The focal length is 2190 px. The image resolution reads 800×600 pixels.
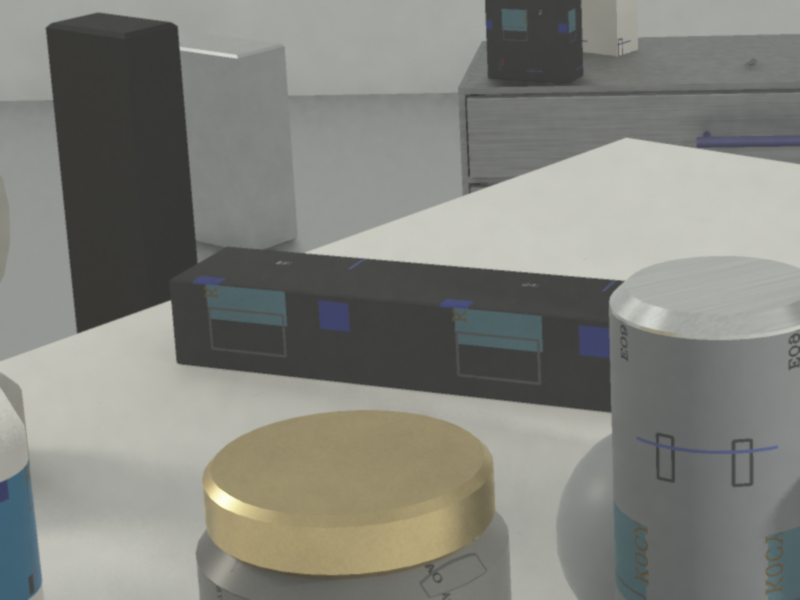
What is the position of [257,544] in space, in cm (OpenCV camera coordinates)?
(-3.1, 5.3, 47.5)

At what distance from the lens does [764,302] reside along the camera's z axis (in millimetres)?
510

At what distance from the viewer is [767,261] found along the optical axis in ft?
1.77

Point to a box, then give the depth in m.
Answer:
(398,325), 0.842 m

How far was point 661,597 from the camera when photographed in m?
0.53

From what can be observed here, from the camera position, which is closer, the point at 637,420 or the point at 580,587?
the point at 637,420

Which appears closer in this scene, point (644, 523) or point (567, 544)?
point (644, 523)

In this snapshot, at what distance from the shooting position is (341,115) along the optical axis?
422.9cm

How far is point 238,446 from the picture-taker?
50.9cm

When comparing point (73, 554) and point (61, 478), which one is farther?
point (61, 478)

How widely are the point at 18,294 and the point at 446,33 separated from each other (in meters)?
1.37

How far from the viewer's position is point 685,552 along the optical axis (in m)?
0.52

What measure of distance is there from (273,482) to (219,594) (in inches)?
1.08

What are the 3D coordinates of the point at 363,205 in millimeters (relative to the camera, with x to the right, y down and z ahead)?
(-60, -156, 3609)

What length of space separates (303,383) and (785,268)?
35.7cm

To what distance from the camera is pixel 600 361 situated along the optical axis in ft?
2.66

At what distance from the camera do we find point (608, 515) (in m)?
0.61

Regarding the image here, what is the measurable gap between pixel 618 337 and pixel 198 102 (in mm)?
2877
